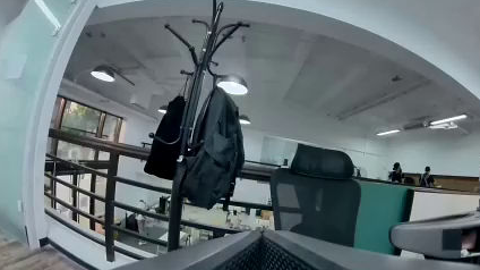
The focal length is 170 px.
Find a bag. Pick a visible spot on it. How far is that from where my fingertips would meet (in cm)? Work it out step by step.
Where the fingertips would meet: pixel (271, 228), depth ≈ 11.0 cm
Bag: pixel (214, 167), depth ≈ 51.8 cm
Forward = object depth − fingertip depth = 51.8 − 11.0 = 40.8 cm
Right of the fingertips ≈ -14.9 cm
Down from the fingertips ≈ 0.2 cm
Distance = √(forward² + right² + down²) = √(40.8² + (-14.9)² + 0.2²) = 43.4 cm
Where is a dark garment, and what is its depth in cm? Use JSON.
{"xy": [162, 159], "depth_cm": 59.5}
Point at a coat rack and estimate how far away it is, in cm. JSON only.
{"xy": [202, 61], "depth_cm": 63.5}
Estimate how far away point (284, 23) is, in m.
1.161
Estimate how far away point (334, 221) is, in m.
0.792
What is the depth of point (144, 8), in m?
1.024
